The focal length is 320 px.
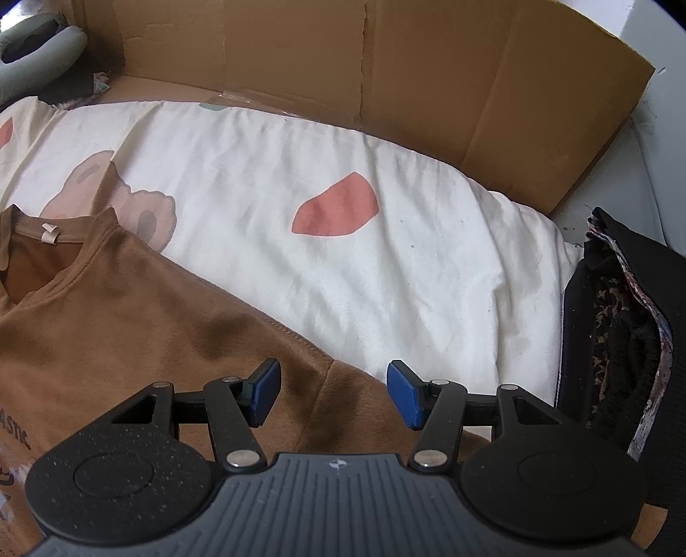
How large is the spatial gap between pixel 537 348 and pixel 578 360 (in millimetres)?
33

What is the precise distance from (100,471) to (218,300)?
0.475 feet

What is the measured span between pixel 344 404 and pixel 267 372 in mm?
56

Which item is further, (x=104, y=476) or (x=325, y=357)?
(x=325, y=357)

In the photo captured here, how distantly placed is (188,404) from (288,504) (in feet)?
0.174

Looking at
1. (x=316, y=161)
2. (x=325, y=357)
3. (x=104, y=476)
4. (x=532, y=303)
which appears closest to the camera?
(x=104, y=476)

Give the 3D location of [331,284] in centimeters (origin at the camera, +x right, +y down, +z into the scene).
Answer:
(-1.0, -0.5, 20.9)

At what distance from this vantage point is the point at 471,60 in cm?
18.7

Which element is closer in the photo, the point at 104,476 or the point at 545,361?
the point at 104,476

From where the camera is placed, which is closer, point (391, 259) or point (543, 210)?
point (391, 259)

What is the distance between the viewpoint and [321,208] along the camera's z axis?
0.237 meters

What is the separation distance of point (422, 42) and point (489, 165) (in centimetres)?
13.1

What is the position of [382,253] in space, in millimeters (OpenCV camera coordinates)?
(26, -27, 222)

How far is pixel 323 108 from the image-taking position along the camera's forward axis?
0.992ft

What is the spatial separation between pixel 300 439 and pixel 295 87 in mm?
330

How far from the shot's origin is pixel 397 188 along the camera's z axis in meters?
0.252

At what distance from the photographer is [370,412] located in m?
0.149

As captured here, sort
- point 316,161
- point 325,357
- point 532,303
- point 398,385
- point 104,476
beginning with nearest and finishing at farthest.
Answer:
point 104,476 → point 398,385 → point 325,357 → point 532,303 → point 316,161

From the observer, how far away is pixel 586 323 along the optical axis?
189 millimetres

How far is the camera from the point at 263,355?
0.171m

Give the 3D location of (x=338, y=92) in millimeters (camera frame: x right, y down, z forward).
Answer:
(-7, -201, 279)

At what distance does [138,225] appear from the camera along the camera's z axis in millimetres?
215

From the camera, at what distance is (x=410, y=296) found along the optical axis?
21.0 cm
